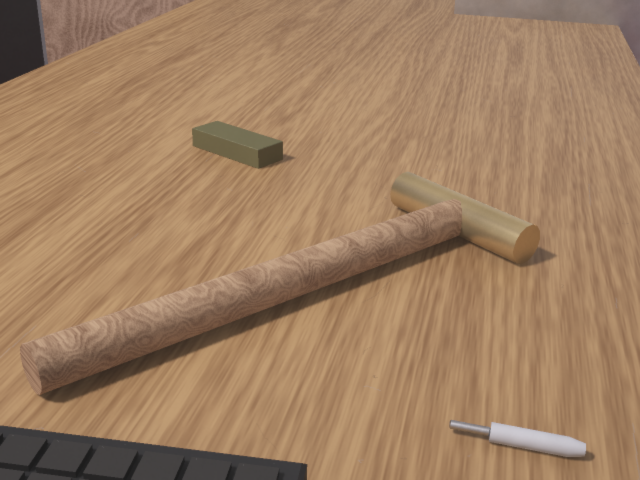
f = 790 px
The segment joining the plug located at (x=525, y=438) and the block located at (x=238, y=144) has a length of 37.6cm.
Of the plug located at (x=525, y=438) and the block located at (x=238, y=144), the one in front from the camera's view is the plug.
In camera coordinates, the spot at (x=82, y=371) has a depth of 37.0cm.
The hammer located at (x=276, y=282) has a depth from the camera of 43.2cm.
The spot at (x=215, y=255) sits 50.1cm from the camera.
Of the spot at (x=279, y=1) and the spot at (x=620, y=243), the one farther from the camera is the spot at (x=279, y=1).
